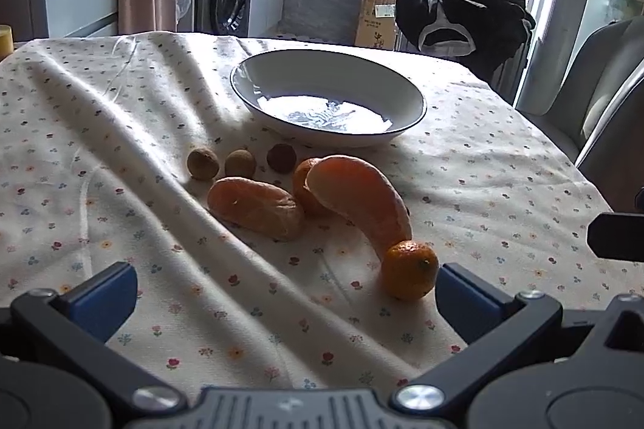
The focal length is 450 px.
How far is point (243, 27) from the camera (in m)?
2.313
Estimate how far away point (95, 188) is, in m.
0.346
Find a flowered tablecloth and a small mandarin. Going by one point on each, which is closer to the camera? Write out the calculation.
Flowered tablecloth: pixel (62, 178), depth ≈ 35.2 cm
Small mandarin: pixel (409, 269), depth ≈ 27.3 cm
Compare the depths: 27.3 < 35.2
Closer: small mandarin
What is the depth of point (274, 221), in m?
0.325
